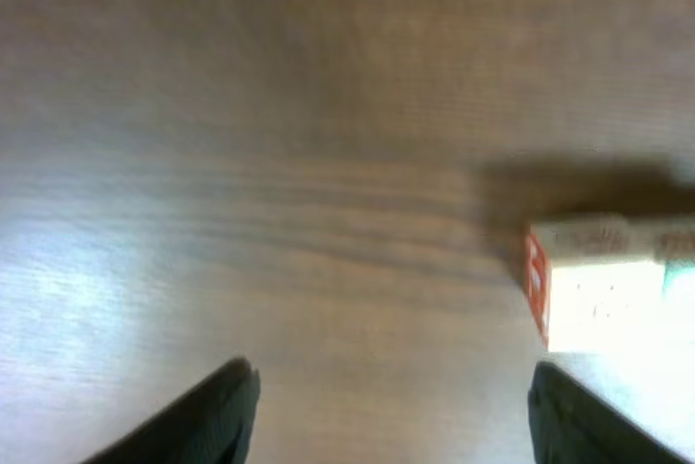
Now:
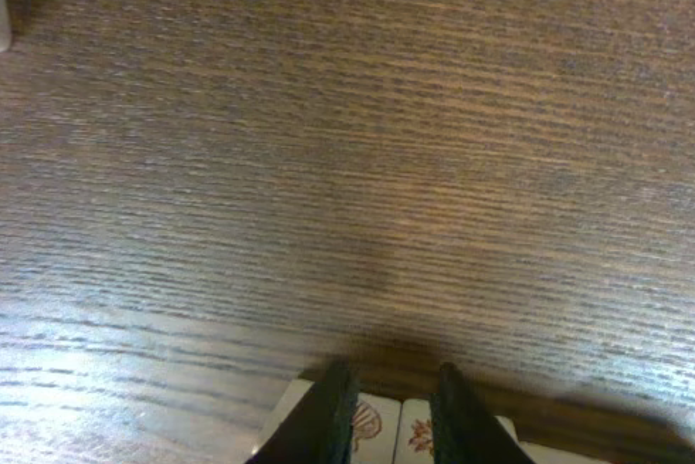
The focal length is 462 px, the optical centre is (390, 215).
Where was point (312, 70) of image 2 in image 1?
out of view
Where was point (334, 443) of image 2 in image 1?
on the gripper
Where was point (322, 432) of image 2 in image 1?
on the gripper
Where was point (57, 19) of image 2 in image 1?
out of view
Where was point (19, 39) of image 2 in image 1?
out of view
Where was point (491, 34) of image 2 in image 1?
out of view
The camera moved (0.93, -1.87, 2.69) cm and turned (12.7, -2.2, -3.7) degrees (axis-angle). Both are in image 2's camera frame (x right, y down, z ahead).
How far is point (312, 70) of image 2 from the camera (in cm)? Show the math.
Match in image 1: out of view, so can't triangulate
Depth: about 11.4 cm
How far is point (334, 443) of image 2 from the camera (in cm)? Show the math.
Match in image 1: it moves with the camera, so can't triangulate
Depth: about 7.0 cm
